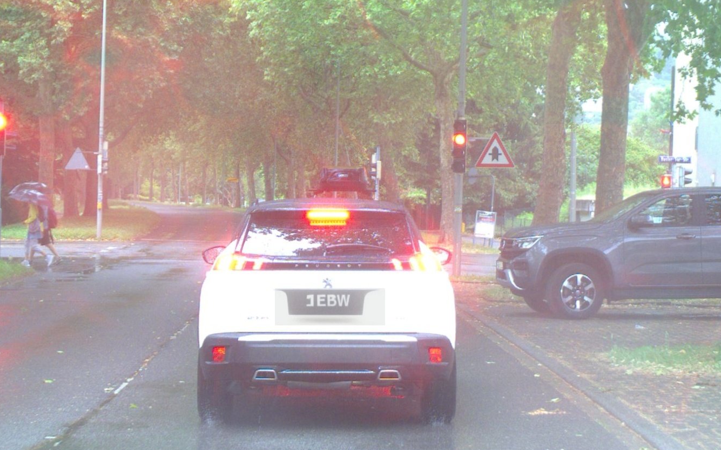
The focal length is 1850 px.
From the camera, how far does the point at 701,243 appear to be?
24955mm

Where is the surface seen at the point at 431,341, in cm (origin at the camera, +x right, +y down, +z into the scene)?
(46, 75, 1200)

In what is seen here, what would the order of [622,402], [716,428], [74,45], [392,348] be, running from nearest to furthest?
[392,348], [716,428], [622,402], [74,45]

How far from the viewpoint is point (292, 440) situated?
12.0 meters

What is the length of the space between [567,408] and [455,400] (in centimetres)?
226

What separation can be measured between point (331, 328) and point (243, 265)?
73 cm

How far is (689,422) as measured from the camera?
13.0 metres

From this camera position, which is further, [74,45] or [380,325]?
[74,45]

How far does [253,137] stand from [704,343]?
9.98 m

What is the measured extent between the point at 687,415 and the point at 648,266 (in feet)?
37.8

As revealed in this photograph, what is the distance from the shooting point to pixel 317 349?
11.8 metres

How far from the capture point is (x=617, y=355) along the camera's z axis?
61.3ft

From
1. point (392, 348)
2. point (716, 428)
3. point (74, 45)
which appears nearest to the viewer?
point (392, 348)

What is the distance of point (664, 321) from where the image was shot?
25174 mm

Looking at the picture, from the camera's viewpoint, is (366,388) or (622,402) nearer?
(366,388)

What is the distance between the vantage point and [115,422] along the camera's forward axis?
39.8 feet

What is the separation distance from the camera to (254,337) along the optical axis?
12.0 meters

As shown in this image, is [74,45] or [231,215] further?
[74,45]

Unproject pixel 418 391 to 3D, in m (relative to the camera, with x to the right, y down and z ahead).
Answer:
(0.38, 1.08, 12.07)

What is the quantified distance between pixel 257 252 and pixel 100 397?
2.81 m

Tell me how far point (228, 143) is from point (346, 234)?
3.16ft

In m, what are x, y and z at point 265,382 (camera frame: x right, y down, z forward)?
(-0.61, 1.02, 12.06)

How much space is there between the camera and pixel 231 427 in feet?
39.2
